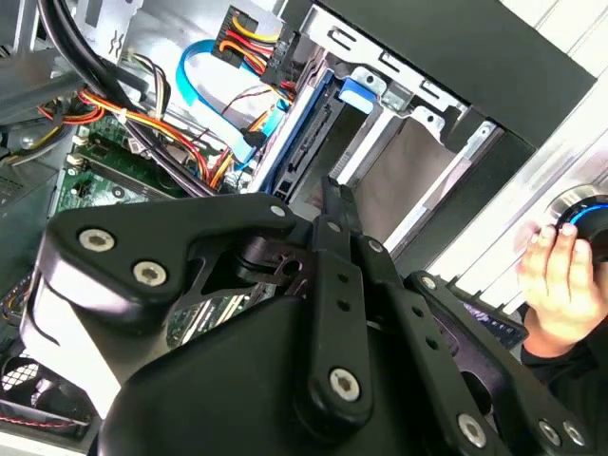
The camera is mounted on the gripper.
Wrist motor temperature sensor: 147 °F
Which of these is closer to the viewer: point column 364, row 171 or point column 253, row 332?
point column 253, row 332
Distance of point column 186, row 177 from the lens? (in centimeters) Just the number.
28.3
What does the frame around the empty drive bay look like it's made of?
It looks like it's made of metal.
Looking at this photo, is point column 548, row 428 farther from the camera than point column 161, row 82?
no
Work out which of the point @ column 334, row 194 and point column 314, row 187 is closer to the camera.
point @ column 334, row 194
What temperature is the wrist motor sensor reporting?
147 °F
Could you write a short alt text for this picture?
A black robotic gripper hovers over an opened computer with colourful cables, while a person's hand rests on a round black object at the right.
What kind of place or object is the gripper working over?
The inside of an open computer case
